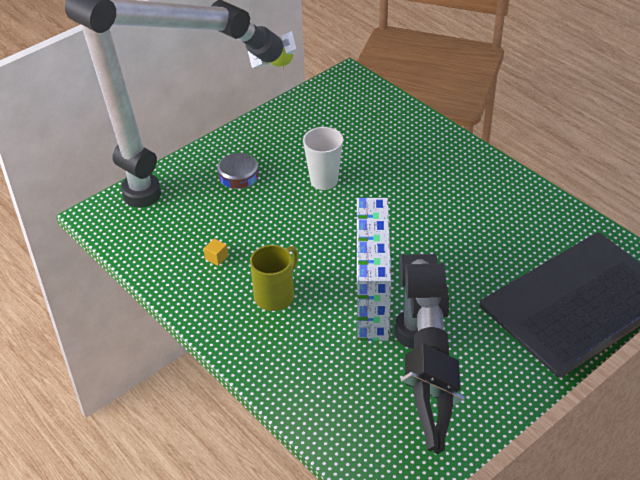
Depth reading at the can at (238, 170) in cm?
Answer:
211 centimeters
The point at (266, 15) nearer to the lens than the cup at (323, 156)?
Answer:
no
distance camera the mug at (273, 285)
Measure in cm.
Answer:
183 centimeters
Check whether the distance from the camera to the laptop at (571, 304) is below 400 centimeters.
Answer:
yes
